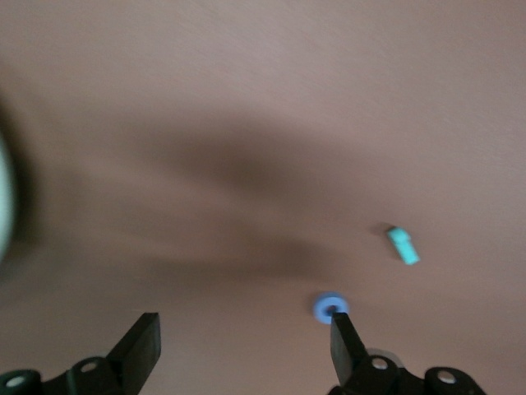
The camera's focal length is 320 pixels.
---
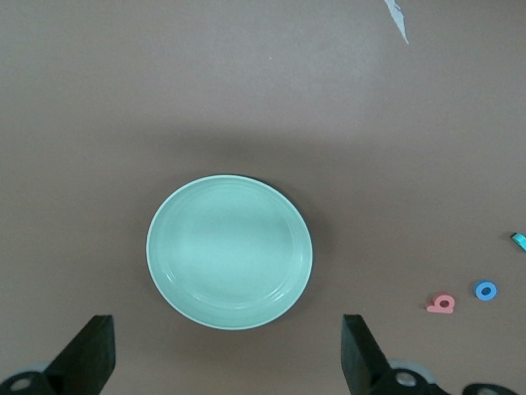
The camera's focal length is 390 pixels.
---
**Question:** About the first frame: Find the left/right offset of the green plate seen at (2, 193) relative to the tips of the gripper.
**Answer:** left: 0.141 meters

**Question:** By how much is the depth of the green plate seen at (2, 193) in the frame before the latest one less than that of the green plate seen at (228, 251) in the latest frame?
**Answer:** 0.298 meters

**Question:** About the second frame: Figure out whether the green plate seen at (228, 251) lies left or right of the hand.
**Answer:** left

